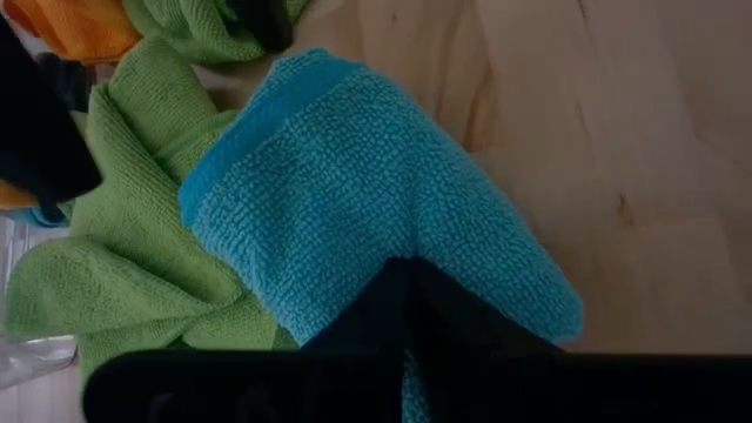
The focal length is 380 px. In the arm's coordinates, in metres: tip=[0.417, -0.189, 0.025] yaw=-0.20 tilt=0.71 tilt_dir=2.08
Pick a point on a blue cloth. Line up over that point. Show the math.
Blue cloth: pixel (335, 186)
Going straight down, the gripper lands at: (444, 280)
Offset right in the picture ≈ -0.013 m
Offset up in the picture ≈ 0.026 m
Picture right, in the arm's axes = (cos(yaw), sin(yaw)) = (cos(-0.20), sin(-0.20)) = (0.980, -0.199)
Picture up, in the arm's axes = (-sin(yaw), cos(yaw)) = (0.199, 0.980)
Move = offset right × picture right + offset up × picture up = -0.013 × (0.980, -0.199) + 0.026 × (0.199, 0.980) = (-0.008, 0.028) m
Target = tip + move = (0.417, -0.189) + (-0.008, 0.028) = (0.409, -0.161) m
Distance to move = √((-0.008)² + 0.028²) = 0.029 m
Lined up before the move (within 0.02 m)? 0.029 ≥ 0.02, so no
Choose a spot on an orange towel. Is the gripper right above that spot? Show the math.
Orange towel: pixel (85, 28)
Going straight down, the gripper lands at: (444, 280)
Offset right in the picture ≈ -0.216 m
Offset up in the picture ≈ 0.155 m
Picture right, in the arm's axes = (cos(yaw), sin(yaw)) = (cos(-0.20), sin(-0.20)) = (0.980, -0.199)
Picture up, in the arm's axes = (-sin(yaw), cos(yaw)) = (0.199, 0.980)
Move = offset right × picture right + offset up × picture up = -0.216 × (0.980, -0.199) + 0.155 × (0.199, 0.980) = (-0.181, 0.195) m
Target = tip + move = (0.417, -0.189) + (-0.181, 0.195) = (0.236, 0.006) m
Distance to move = √((-0.181)² + 0.195²) = 0.266 m
Lined up (within 0.02 m)? 0.266 ≥ 0.02, so no
